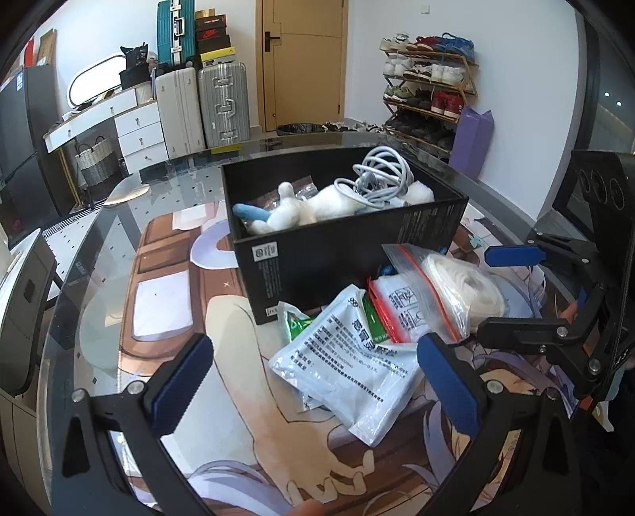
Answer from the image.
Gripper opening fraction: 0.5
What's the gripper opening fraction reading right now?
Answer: 0.5
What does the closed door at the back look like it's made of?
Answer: Wood
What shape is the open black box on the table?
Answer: Rectangular
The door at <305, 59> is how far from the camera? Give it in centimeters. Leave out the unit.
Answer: 171.3
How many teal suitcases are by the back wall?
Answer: There is one teal suitcase.
